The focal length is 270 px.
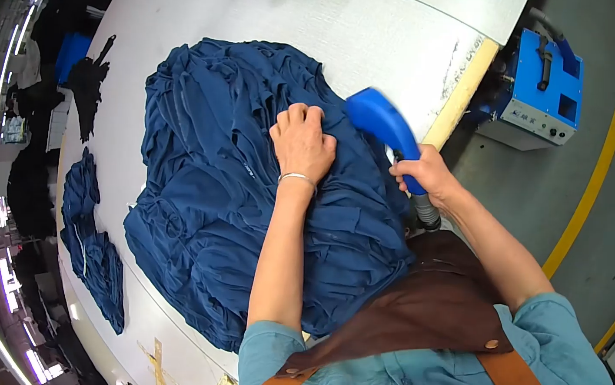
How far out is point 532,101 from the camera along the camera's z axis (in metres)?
0.550

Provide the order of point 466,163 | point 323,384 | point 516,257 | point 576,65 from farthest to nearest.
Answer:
point 466,163 > point 576,65 > point 516,257 > point 323,384

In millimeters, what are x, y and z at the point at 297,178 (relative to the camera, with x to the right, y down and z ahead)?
(-14, -19, 377)

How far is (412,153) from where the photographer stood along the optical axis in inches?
15.01

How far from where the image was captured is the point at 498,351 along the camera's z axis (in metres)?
0.164

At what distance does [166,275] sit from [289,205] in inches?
21.00

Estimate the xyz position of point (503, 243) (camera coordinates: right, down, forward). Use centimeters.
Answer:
(27.3, 7.5, 29.9)

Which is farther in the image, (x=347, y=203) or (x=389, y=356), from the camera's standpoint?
(x=347, y=203)

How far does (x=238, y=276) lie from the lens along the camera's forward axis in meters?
0.480

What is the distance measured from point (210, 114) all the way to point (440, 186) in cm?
41.5

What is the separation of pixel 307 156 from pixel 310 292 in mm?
219

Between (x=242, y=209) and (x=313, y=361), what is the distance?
0.297m

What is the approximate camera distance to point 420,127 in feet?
1.517

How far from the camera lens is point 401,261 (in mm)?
453

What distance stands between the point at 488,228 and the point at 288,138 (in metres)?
0.324

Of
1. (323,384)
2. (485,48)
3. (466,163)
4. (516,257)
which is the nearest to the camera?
(323,384)

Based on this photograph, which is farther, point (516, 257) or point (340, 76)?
point (340, 76)

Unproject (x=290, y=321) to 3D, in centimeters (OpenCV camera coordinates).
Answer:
(-3.0, 18.1, 34.6)

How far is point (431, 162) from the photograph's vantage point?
1.189ft

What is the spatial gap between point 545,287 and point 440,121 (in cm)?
34.9

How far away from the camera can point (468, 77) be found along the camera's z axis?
1.347ft

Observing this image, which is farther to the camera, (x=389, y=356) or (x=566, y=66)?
(x=566, y=66)

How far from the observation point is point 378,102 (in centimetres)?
37.8
